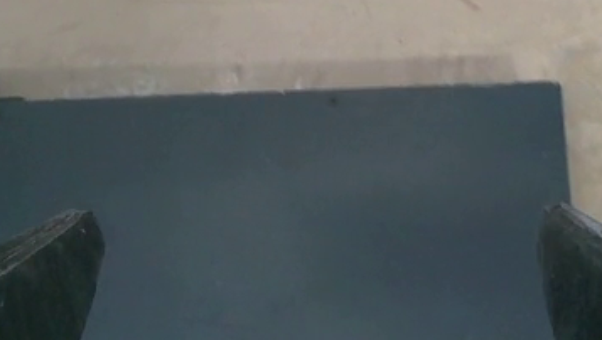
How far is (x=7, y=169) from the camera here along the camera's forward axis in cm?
33.5

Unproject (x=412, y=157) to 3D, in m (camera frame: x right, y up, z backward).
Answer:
(0.048, 0.006, -0.311)

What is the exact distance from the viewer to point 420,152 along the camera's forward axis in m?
0.311

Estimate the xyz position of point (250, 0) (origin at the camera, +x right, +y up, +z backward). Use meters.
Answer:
(-0.026, 0.089, -0.374)

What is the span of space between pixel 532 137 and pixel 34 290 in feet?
0.767

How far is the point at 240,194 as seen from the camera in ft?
1.051

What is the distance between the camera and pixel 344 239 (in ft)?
1.024

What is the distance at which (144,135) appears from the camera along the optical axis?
0.328m

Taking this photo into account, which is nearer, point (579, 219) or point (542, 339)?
point (579, 219)

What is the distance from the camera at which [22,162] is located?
33.5cm

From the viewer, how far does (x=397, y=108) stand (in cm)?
31.4

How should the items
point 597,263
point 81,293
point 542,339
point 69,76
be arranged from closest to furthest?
point 597,263 < point 81,293 < point 542,339 < point 69,76

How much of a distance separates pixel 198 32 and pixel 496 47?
153 mm

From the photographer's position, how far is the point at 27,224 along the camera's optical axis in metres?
0.332

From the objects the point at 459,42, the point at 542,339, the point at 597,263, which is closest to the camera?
the point at 597,263

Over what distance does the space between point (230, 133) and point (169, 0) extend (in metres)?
0.100

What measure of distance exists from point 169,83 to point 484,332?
0.642ft

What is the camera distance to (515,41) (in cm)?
35.3

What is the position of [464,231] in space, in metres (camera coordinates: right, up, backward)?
(0.069, -0.025, -0.305)

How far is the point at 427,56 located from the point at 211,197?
128mm

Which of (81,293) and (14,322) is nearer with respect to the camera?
(14,322)

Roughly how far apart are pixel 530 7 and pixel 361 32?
8.7cm

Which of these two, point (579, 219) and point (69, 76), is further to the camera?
point (69, 76)
